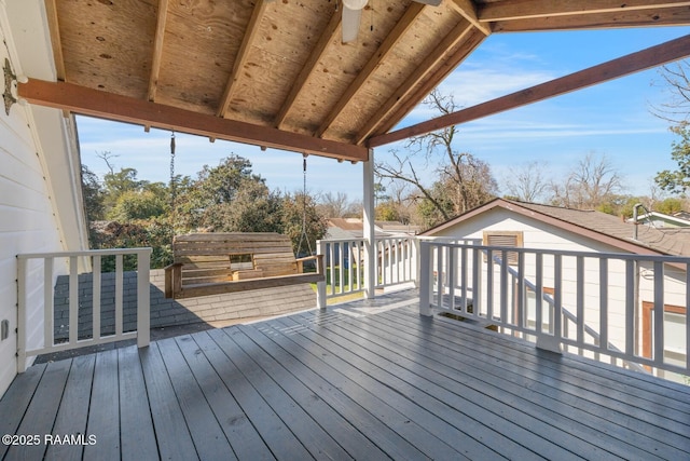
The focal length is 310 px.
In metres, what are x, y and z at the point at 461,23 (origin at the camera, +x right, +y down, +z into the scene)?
(1.19, -2.10, 3.19)

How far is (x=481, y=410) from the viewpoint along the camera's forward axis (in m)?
1.87

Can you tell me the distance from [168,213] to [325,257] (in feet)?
28.3

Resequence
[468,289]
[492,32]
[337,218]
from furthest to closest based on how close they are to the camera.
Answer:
[337,218] → [468,289] → [492,32]

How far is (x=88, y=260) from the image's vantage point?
692cm

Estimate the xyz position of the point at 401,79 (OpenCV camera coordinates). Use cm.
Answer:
(69, -184, 383)

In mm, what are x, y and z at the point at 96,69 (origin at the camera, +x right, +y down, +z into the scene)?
(-2216, -1432, 2803)

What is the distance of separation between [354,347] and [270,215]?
8701mm

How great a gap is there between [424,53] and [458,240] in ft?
9.17

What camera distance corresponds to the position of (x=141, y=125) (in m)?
3.22

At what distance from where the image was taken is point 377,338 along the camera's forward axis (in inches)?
123

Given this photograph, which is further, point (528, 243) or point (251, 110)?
point (528, 243)

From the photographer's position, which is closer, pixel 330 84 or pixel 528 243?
pixel 330 84

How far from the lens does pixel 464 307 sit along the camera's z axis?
141 inches

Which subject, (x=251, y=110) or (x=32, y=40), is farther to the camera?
(x=251, y=110)

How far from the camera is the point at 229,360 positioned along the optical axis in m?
2.64

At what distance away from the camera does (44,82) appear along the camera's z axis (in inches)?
104

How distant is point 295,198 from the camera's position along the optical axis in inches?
468

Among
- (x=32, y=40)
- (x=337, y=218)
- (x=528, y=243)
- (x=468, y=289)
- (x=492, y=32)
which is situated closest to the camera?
(x=32, y=40)

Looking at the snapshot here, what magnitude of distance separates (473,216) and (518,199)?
20.9ft

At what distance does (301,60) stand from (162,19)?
1309 mm

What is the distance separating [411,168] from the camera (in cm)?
1251

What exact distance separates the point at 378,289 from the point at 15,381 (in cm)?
505
